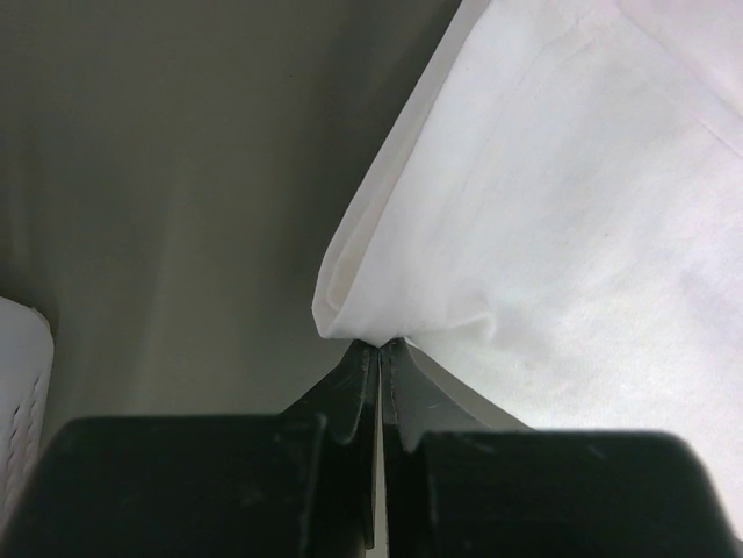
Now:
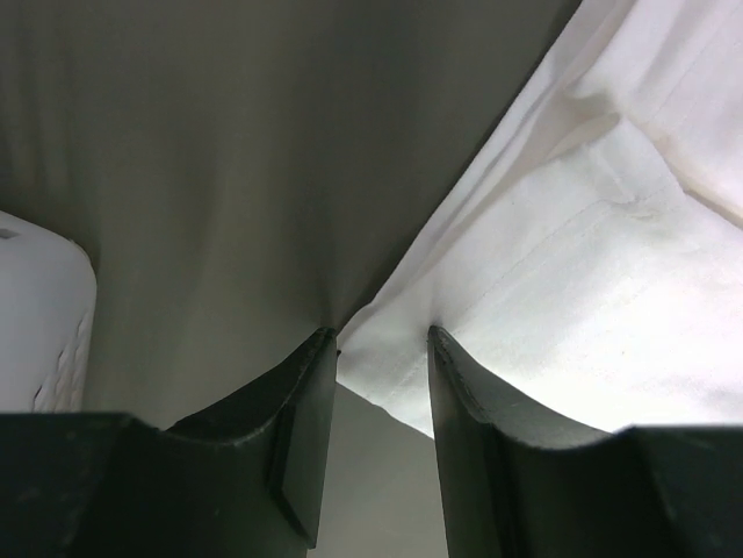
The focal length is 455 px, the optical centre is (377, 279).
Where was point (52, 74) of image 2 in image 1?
[20, 171]
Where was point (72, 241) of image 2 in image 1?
[33, 308]
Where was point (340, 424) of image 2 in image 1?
hidden
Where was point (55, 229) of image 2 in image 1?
[18, 298]
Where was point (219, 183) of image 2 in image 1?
[163, 257]
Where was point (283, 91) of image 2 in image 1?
[214, 183]
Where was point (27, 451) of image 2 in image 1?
on the gripper
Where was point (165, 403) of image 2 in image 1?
hidden
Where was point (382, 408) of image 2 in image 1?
hidden
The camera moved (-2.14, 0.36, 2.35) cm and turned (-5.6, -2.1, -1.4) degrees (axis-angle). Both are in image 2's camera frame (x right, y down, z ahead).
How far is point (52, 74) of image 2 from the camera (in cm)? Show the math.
In image 1: (20, 171)
Lens distortion: small
Corrected for the turn = (20, 171) rotated by (5.6, 2.1, 1.4) degrees = (40, 118)
Disparity in y = 118 - 74 = 44 px
Pixels from centre = 118 - 279 = -161 px
Depth = (focal length · move down - pixels from centre · move ahead) / disparity = (455 · 0.36 - (-161) · 2.35) / 44 = (163.8 - (-378.35)) / 44 = 542.15 / 44 = 12.3 cm
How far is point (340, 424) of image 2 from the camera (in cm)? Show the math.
In image 1: hidden, so can't triangulate
Depth ≈ 17.7 cm
